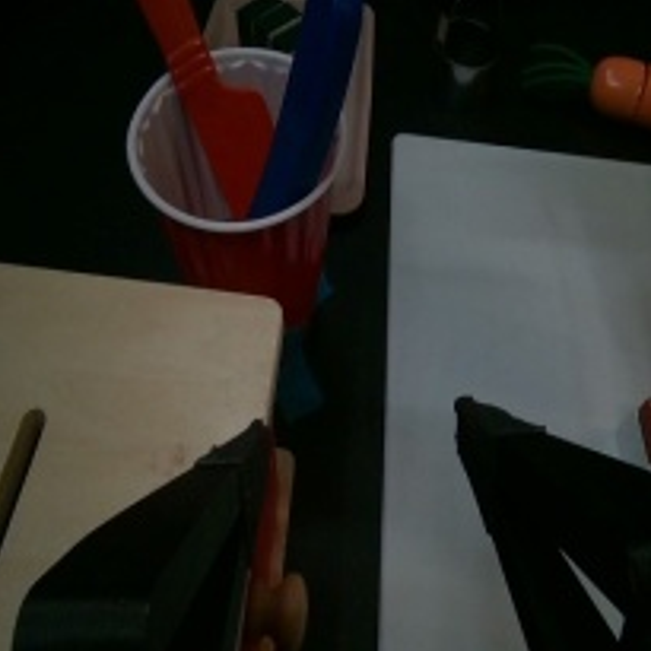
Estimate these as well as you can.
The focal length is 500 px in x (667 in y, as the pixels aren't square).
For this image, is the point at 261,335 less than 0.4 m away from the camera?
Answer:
yes
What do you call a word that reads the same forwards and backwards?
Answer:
It is called a palindrome.
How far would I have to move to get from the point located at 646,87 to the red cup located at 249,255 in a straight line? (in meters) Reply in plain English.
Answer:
Roughly 0.325 m in a straight line.
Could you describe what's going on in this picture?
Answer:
A dark gripper with two fingers reaches over a dark tabletop, with a pale wooden board on the left and a whitish board on the right. Toward the back there is a plastic cup holding a couple of colourful utensils, along with a few other small items. The lighting is quite dim.
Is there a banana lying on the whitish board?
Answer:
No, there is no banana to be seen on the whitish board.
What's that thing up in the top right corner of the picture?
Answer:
It looks like a toy carrot, orange with a green top.
